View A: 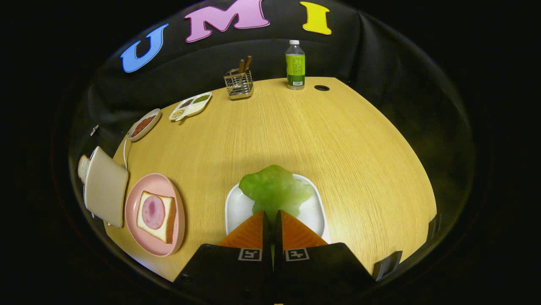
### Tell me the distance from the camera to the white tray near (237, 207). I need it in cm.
Approximately 19.6 cm.

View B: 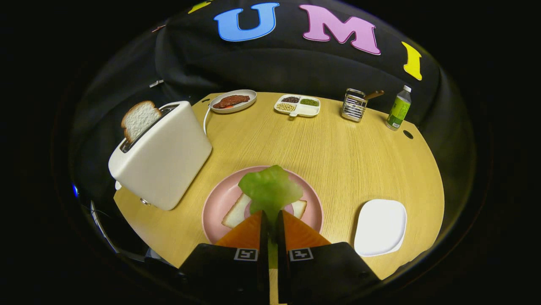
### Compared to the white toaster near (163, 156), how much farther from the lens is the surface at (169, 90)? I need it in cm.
43.2 cm more distance.

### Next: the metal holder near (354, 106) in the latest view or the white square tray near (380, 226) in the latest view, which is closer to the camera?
The white square tray is in front.

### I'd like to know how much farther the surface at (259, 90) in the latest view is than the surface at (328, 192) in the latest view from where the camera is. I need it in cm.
About 40.0 cm further away.

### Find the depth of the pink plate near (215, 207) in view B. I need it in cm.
21.8 cm or so.

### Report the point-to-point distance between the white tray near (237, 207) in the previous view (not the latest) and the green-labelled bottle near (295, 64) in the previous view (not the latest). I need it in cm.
Close to 45.9 cm.

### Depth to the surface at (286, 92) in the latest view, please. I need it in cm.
Somewhere near 62.6 cm.

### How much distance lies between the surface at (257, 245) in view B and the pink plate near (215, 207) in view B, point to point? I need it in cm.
My estimate is 17.0 cm.

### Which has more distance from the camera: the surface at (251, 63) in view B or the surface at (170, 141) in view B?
the surface at (251, 63) in view B

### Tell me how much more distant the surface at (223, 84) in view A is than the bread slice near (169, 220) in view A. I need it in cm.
Estimated 39.2 cm.

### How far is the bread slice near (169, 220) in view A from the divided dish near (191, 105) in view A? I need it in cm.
About 44.9 cm.

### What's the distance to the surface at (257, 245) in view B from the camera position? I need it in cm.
I'd say 7.9 cm.

